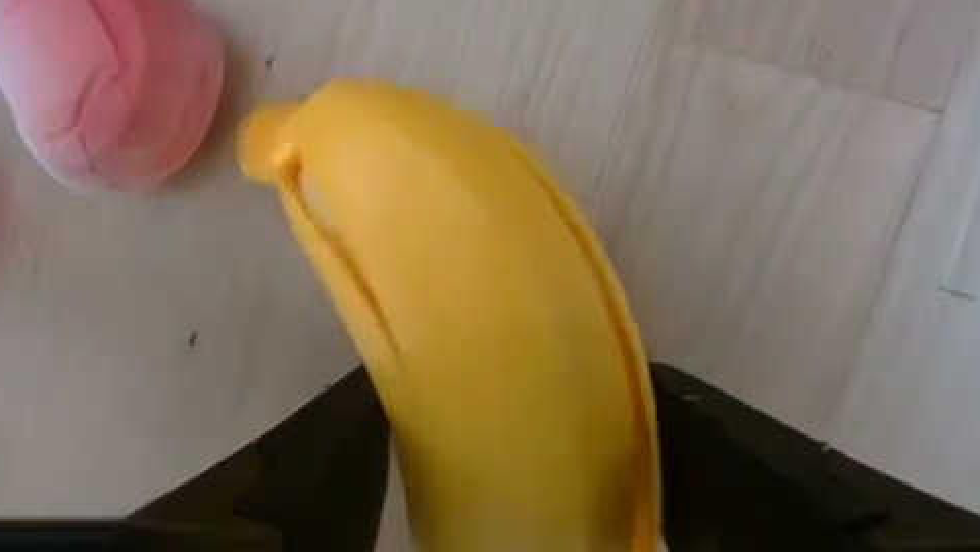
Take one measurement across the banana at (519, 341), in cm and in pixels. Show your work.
Real span ≈ 3.1 cm
Edges: (379, 395), (625, 301)
Apparent span = √((625 − 379)² + (395 − 301)²) = 263 px
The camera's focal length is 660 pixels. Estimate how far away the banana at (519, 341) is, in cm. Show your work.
Depth = focal length × real span / apparent span = 660 × 3.1 / 263 = 7.8 cm
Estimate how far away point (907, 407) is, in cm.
9.0
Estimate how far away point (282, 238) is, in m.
0.09
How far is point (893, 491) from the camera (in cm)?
6.3
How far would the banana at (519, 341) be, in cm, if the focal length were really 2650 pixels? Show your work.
Depth = focal length × real span / apparent span = 2650 × 3.1 / 263 = 31.2 cm
